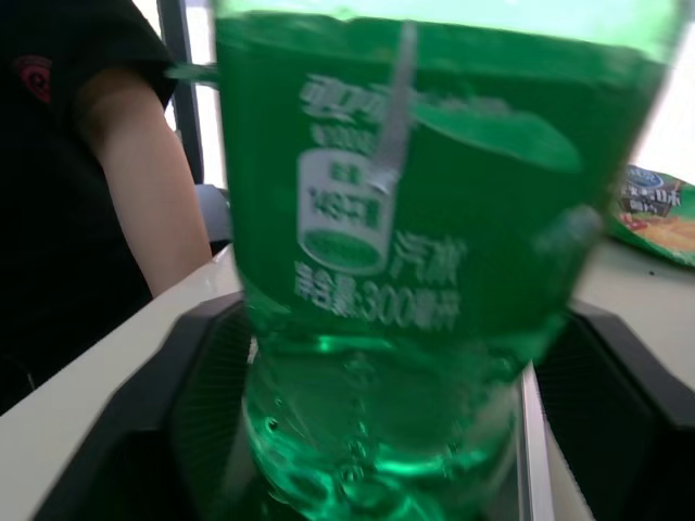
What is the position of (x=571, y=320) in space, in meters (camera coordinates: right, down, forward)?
(0.041, 0.010, 0.077)

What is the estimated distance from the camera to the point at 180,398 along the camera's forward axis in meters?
0.062

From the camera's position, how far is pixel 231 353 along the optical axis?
0.267 feet

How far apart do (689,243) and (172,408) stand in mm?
438

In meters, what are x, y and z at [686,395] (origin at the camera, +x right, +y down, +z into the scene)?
(0.049, 0.019, 0.061)

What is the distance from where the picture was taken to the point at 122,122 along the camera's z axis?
0.345 m

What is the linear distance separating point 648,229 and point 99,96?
0.477 meters

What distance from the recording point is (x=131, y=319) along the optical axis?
23.9 cm

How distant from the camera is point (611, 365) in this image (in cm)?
6.8

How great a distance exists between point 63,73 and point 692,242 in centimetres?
52.5

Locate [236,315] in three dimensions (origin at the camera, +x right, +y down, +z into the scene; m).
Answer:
(-0.022, 0.010, 0.084)

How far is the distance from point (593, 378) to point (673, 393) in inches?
0.44

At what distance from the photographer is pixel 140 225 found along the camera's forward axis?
34.1cm

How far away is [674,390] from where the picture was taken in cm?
6.2

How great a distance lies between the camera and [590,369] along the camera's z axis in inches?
2.81

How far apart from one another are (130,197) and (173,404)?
0.328 m

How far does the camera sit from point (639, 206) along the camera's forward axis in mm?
410
